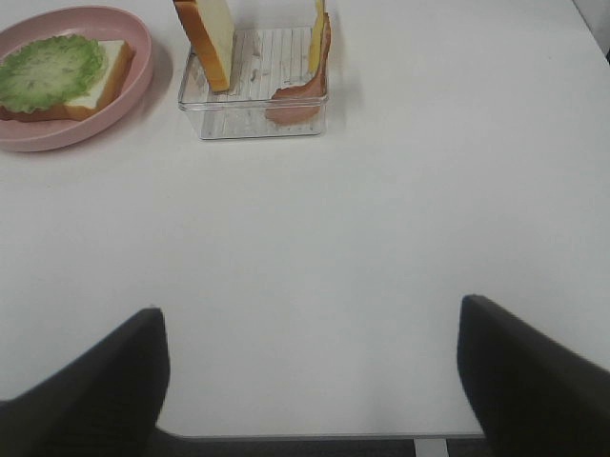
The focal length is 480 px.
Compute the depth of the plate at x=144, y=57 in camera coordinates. 50.5 cm
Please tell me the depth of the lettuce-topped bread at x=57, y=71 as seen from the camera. 47.6 cm
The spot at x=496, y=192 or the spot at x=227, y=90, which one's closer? the spot at x=496, y=192
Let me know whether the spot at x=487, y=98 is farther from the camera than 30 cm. yes
